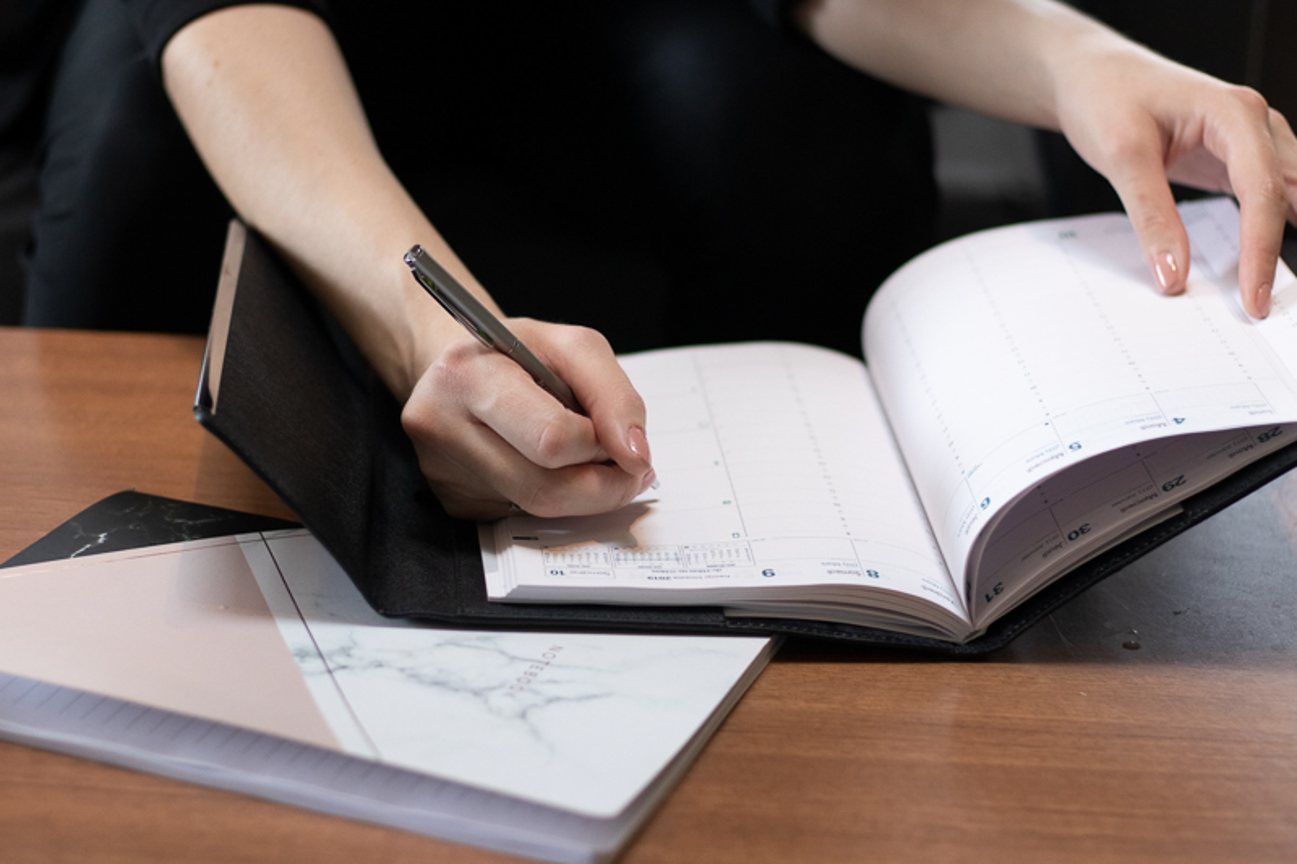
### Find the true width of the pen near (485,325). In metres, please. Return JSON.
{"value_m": 0.009}

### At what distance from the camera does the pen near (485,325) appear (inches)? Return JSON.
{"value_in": 17.5}

